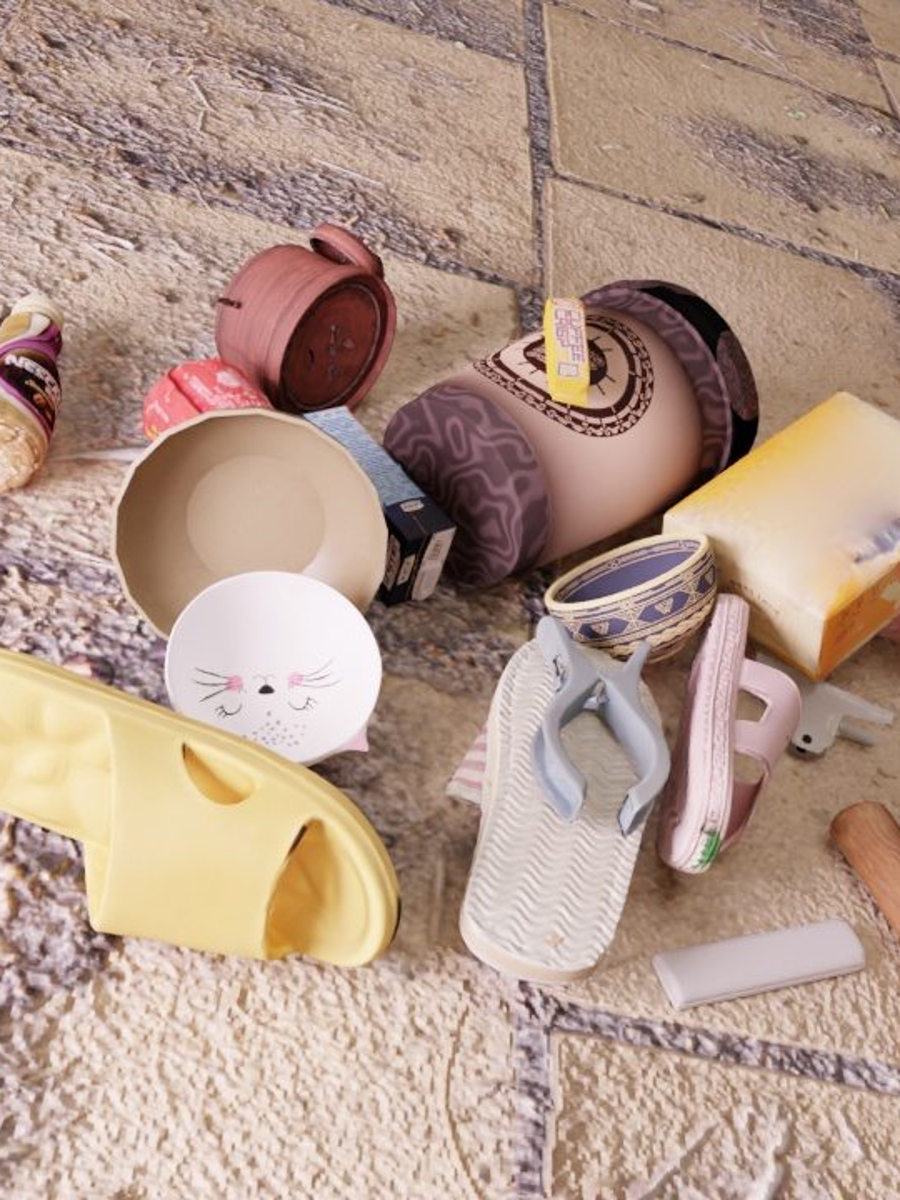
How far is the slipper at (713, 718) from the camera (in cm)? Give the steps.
Edge pixels: (745, 600), (690, 874)
Actual size parallel to the image plane: about 17.0 cm
Apparent size = sqrt((745 - 690)^2 + (874 - 600)^2) = 279 px
Focal length: about 1530 px
Distance = focal length * actual size / apparent size = 1530 * 17.0 / 279 = 93.2 cm
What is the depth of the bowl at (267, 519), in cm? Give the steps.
Edge pixels: (113, 526), (386, 526)
Actual size parallel to the image plane: about 15.8 cm
Apparent size = 386 - 113 = 273 px
Distance = focal length * actual size / apparent size = 1530 * 15.8 / 273 = 88.5 cm
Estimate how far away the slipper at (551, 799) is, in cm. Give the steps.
Edge pixels: (645, 646), (534, 982)
Actual size parallel to the image plane: about 19.9 cm
Apparent size = sqrt((645 - 534)^2 + (982 - 646)^2) = 354 px
Distance = focal length * actual size / apparent size = 1530 * 19.9 / 354 = 86.0 cm
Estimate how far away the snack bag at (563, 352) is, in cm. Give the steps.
Edge pixels: (562, 297), (571, 406)
Actual size parallel to the image plane: about 6.9 cm
Apparent size = sqrt((571 - 562)^2 + (406 - 297)^2) = 109 px
Distance = focal length * actual size / apparent size = 1530 * 6.9 / 109 = 96.9 cm
